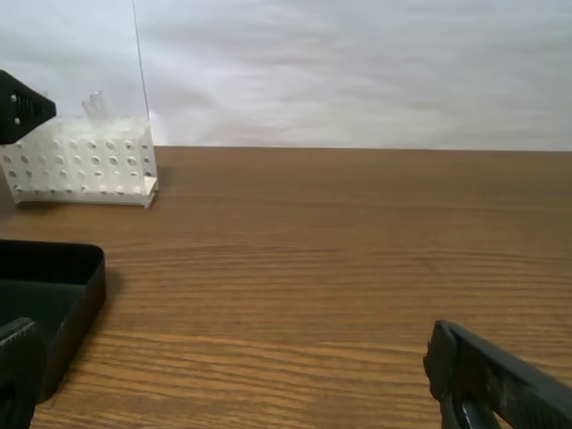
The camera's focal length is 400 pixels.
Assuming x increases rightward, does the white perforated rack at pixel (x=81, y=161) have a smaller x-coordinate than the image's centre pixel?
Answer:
yes
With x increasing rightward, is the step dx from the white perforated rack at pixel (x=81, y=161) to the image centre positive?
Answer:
yes
